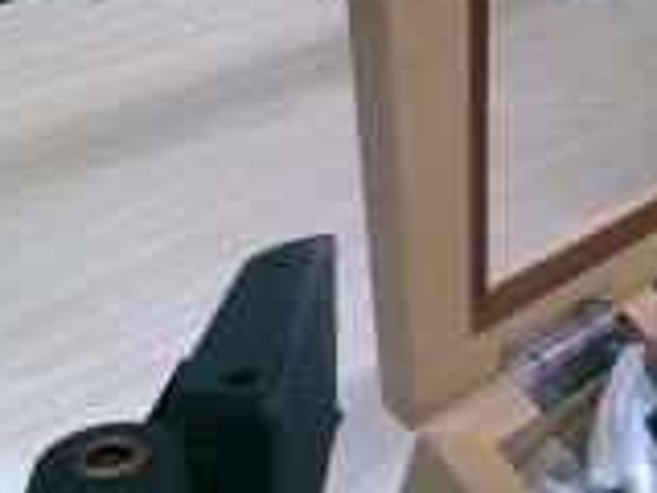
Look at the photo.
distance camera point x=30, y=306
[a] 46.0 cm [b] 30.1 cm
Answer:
[b]
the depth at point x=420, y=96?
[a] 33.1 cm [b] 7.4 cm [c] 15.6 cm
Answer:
[c]
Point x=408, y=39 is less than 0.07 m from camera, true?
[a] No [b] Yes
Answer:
[a]
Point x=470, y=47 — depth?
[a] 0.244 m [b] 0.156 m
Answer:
[b]
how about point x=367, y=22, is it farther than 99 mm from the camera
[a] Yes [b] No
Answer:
[a]
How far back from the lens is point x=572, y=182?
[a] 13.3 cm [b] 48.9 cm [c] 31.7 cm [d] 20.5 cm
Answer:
[d]
